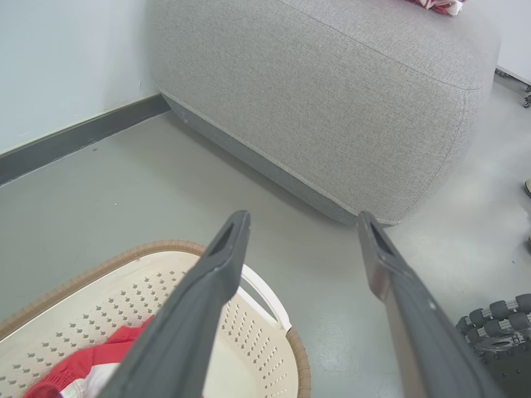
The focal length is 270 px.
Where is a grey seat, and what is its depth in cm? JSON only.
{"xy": [334, 109], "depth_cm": 33.7}
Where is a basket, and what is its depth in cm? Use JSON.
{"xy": [128, 286], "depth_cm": 26.7}
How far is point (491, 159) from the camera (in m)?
0.886
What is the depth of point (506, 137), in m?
1.038
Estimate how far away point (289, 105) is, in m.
0.364
